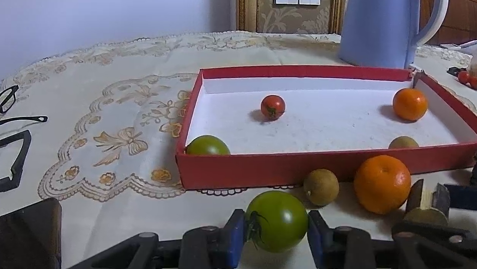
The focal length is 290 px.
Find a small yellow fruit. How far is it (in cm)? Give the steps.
Location: (320, 185)
Edges: (312, 171), (330, 202)
Apparent size = √((330 - 312)² + (202 - 171)²) = 36 px
True size ≈ 2.6 cm
Depth = focal length × true size / apparent size = 290 × 2.6 / 36 = 20.9 cm
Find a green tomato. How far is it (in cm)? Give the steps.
Location: (276, 217)
Edges: (276, 190), (276, 252)
Apparent size = 252 - 190 = 62 px
True size ≈ 3.1 cm
Depth = focal length × true size / apparent size = 290 × 3.1 / 62 = 14.5 cm
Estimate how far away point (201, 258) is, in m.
0.079
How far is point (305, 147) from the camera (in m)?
0.268
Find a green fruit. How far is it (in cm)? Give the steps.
Location: (204, 145)
Edges: (188, 145), (225, 145)
Apparent size = 225 - 188 = 37 px
True size ≈ 2.9 cm
Depth = focal length × true size / apparent size = 290 × 2.9 / 37 = 22.7 cm
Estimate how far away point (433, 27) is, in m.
0.407
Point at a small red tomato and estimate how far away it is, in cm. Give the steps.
Location: (272, 105)
Edges: (264, 115), (281, 97)
Apparent size = √((281 - 264)² + (115 - 97)²) = 25 px
True size ≈ 2.6 cm
Depth = focal length × true size / apparent size = 290 × 2.6 / 25 = 30.2 cm
